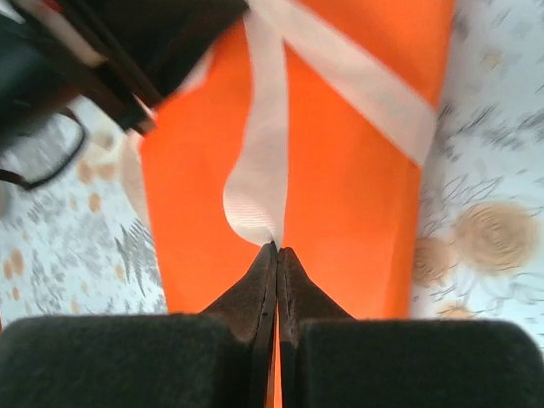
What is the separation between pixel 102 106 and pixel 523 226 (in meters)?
0.224

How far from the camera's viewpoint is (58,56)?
0.164 metres

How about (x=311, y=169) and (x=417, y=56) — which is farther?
(x=311, y=169)

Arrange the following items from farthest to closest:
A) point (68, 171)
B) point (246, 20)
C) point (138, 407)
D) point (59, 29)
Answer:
point (68, 171)
point (246, 20)
point (59, 29)
point (138, 407)

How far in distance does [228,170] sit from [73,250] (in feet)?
0.992

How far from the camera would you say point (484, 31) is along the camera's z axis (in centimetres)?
20.1

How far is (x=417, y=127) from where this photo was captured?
197 mm

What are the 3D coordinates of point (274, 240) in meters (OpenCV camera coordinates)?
(0.001, 0.014, 0.151)

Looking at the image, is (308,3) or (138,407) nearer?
(138,407)

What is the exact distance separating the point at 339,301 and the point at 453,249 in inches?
2.86

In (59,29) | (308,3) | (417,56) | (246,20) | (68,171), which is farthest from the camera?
(68,171)

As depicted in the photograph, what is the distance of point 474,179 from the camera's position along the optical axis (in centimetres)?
21.2

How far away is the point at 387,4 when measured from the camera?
0.652ft

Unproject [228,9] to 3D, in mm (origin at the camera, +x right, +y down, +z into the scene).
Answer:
(-25, -113, 226)

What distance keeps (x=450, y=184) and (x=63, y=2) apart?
0.207 meters

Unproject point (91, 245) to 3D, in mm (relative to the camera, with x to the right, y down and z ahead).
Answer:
(-205, 48, 449)

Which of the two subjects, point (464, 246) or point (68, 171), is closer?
point (464, 246)

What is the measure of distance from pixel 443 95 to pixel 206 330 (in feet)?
0.725

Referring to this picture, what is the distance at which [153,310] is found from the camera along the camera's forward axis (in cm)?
39.4

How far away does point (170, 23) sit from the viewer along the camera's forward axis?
205 mm

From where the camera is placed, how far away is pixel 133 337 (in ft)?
0.112

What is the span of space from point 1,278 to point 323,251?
59.8 centimetres

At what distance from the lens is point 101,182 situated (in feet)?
1.388
